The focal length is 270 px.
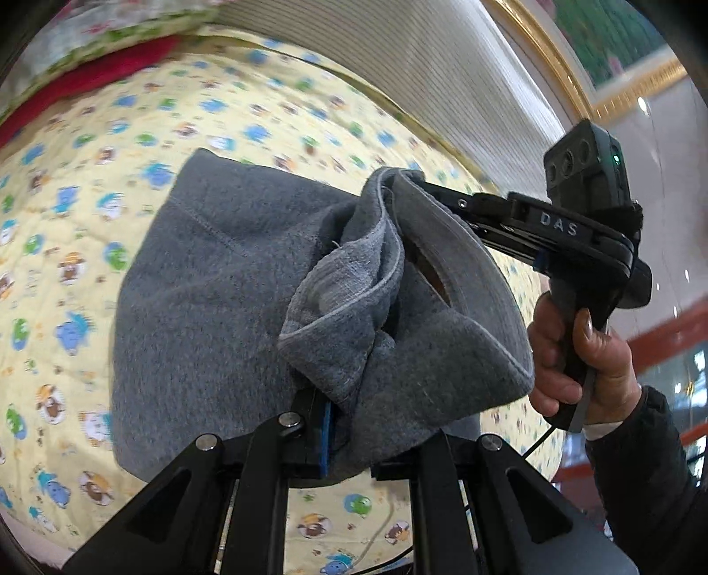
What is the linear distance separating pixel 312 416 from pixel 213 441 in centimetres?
3.2

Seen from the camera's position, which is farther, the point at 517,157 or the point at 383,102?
the point at 517,157

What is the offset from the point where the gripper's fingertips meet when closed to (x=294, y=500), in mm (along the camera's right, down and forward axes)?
(-43, 127, 42)

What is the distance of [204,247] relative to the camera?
153 millimetres

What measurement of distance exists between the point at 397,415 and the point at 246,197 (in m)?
0.150

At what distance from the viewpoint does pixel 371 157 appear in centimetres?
41.6

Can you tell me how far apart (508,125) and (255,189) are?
1.986ft

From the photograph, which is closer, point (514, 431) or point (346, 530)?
point (346, 530)

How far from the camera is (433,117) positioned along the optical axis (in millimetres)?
461

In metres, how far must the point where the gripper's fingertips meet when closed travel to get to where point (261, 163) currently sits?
0.273

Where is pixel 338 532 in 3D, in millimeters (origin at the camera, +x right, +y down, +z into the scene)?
(-8, 202, 173)

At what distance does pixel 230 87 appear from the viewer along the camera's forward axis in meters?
0.298

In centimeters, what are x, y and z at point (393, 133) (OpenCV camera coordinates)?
(8.6, -31.4, 44.9)

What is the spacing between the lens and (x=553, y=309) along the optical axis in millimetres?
127

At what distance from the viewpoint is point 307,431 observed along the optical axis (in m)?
0.074

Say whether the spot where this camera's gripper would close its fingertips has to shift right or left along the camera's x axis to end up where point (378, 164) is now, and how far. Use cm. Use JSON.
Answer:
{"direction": "right", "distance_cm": 5.1}

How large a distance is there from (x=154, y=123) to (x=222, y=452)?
0.361 m

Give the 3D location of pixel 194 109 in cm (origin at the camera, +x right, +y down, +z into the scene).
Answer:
(-20.4, -25.1, 25.4)

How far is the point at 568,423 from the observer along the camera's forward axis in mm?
119

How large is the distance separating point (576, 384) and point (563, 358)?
19mm

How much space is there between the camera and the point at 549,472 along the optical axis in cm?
39.3

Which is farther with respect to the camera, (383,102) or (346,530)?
(383,102)

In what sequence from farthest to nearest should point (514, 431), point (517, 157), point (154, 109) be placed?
point (517, 157)
point (514, 431)
point (154, 109)

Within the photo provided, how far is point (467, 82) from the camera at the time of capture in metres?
0.377

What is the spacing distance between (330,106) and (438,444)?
0.491 meters

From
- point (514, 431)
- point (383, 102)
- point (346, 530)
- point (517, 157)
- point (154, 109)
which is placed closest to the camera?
point (346, 530)

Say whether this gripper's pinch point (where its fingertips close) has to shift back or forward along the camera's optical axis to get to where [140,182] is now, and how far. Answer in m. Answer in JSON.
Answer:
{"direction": "forward", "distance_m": 0.067}
